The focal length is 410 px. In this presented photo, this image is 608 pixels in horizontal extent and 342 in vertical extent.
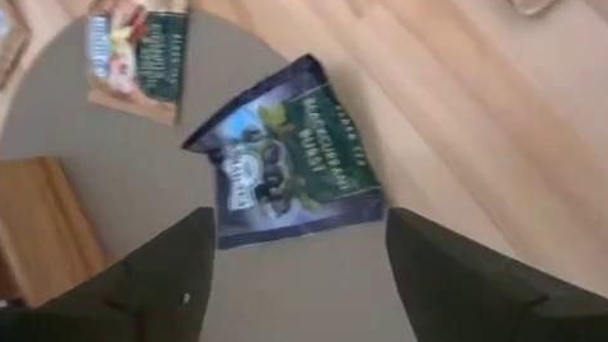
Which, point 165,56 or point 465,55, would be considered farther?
point 165,56

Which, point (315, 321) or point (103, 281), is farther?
point (315, 321)

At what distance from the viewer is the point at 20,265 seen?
0.682 ft

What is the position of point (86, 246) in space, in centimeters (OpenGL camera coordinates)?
(-13.2, -4.6, -24.0)

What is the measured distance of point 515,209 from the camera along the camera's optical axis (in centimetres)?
13.3

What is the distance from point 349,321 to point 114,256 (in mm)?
154

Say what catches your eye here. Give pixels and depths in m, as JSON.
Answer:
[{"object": "dark blue-black square tea sachet", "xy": [290, 155], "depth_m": 0.162}, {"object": "pale beige-and-green sachet", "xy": [138, 54], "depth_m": 0.204}]

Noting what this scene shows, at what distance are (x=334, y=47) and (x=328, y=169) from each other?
46 millimetres

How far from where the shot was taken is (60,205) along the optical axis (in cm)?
24.4

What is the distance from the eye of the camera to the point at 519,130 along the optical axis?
130mm

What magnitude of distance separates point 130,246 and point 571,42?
0.225m

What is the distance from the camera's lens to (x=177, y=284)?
0.234ft

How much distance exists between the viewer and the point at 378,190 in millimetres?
151

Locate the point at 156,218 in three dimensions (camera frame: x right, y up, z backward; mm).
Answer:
(-81, -26, -219)

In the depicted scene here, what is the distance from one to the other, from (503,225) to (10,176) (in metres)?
0.261

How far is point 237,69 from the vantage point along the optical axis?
0.591 ft

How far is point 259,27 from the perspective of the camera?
173 millimetres

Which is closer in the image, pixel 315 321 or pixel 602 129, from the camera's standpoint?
pixel 602 129
